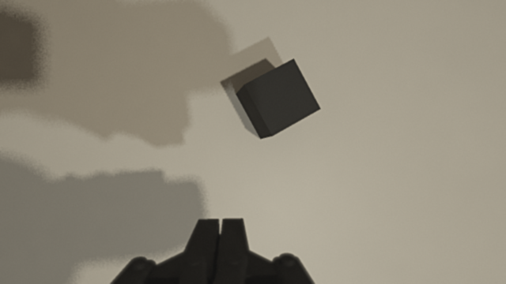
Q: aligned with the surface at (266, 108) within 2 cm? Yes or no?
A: No.
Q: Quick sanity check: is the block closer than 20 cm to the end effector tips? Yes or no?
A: Yes.
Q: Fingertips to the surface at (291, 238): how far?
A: 10.2 cm.
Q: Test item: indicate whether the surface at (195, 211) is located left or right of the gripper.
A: Left.
